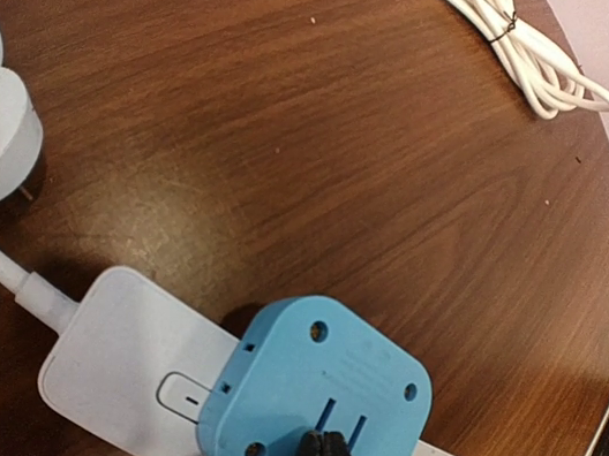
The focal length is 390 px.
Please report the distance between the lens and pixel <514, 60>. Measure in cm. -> Approx. 23.1 centimeters.
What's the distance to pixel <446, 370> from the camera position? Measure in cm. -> Approx. 17.6 centimeters.
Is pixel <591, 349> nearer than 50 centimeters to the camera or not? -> Yes.
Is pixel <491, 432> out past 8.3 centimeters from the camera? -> Yes.
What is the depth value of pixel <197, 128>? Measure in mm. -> Approx. 135 millimeters.
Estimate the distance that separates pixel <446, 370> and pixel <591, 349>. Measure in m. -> Approx. 0.205 meters.
